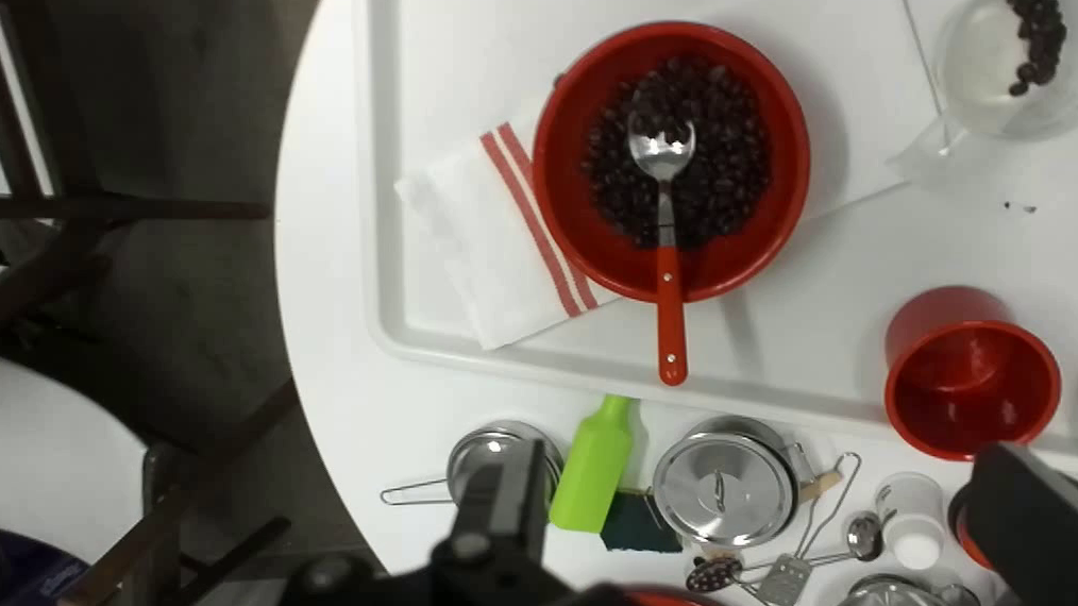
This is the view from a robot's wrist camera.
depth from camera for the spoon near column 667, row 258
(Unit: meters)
0.491
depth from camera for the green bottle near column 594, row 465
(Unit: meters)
0.597
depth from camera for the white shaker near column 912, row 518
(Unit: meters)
0.531
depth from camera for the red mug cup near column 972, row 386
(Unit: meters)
0.518
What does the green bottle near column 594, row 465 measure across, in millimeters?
44
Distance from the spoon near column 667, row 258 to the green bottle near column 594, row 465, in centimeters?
18.3
